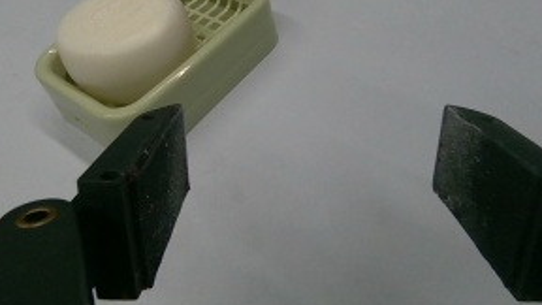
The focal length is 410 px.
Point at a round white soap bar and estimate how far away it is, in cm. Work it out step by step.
Position in the image: (125, 32)
Endpoints: (70, 76), (180, 3)
Size in the image = √((180 − 70)² + (76 − 3)²) = 132 px
Actual size ≈ 6.4 cm
Distance = focal length × actual size ÷ size in the image = 410 × 6.4 ÷ 132 = 19.9 cm
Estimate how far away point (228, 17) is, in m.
0.252
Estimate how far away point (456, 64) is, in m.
0.224
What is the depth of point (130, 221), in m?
0.071
